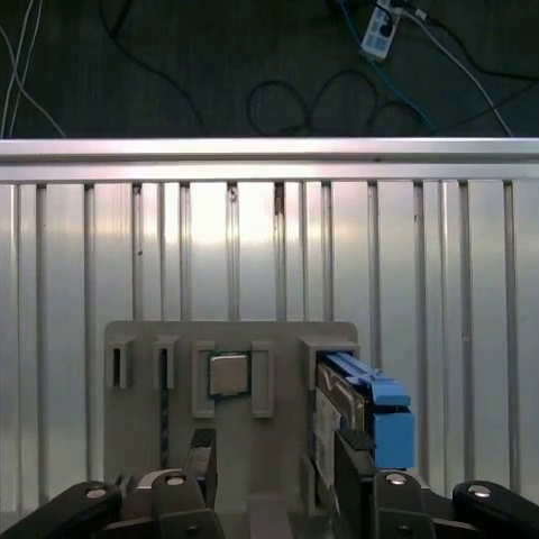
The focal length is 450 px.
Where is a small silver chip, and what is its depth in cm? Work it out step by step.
Position in the image: (228, 375)
Opposite edges: (229, 353), (229, 395)
Apparent span = 395 − 353 = 42 px
Physical span ≈ 3.4 cm
Distance = focal length × physical span / apparent span = 450 × 3.4 / 42 = 36.4 cm
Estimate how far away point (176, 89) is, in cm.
121.9
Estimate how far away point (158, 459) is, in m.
0.358
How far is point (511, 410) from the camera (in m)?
0.380
